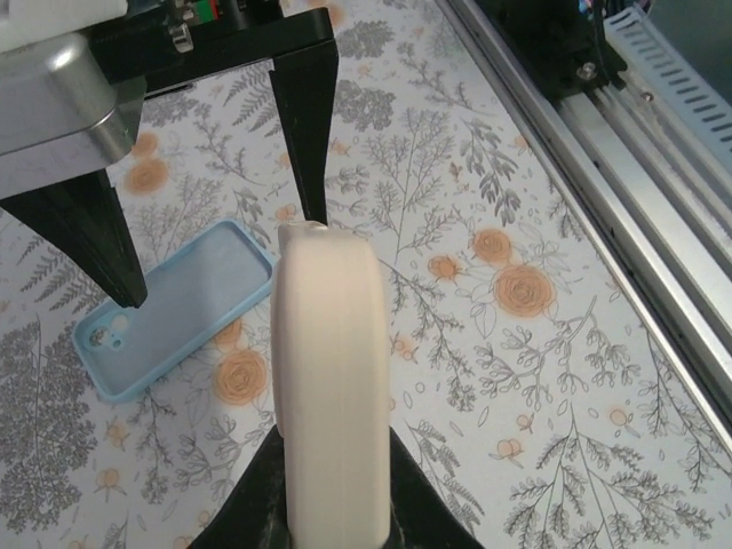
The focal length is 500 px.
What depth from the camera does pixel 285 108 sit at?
6.32 inches

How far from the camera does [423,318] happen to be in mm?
346

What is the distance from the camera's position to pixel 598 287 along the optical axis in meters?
0.35

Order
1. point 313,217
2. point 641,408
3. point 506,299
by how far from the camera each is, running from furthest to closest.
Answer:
1. point 506,299
2. point 641,408
3. point 313,217

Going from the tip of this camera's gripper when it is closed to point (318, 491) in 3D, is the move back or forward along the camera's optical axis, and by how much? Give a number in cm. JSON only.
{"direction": "back", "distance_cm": 3.9}

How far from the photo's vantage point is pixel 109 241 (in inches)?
7.26

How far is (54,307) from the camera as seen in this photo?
1.221ft

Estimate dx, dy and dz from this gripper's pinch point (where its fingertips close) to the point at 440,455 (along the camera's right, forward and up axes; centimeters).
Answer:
(5.1, 20.8, -7.5)

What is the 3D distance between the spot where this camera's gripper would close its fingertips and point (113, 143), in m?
0.08

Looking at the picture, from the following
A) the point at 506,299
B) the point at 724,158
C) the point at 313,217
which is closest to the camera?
the point at 313,217

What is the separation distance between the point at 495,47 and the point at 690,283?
264 mm

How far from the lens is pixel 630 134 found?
404 mm

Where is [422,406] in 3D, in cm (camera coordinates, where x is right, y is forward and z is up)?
(3.5, 31.8, -8.4)

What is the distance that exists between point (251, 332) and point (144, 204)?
0.536 feet

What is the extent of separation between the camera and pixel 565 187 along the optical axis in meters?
0.39

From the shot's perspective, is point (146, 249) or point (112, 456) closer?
point (112, 456)

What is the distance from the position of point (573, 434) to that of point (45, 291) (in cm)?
39.9

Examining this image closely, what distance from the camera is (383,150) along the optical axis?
0.42m

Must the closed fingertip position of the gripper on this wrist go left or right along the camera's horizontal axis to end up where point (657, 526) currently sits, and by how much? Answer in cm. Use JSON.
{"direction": "right", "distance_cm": 16.3}

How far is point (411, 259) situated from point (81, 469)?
0.27 meters

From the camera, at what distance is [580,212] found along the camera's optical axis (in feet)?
1.24

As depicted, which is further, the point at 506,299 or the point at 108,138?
the point at 506,299

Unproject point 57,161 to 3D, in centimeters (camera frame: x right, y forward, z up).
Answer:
(-6.3, 9.6, 2.3)

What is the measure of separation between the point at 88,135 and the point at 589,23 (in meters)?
0.47

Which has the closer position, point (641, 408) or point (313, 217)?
point (313, 217)

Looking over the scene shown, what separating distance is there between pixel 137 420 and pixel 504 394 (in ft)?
0.80

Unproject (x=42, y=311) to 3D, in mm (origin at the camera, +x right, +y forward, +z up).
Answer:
(-257, 371, -30)
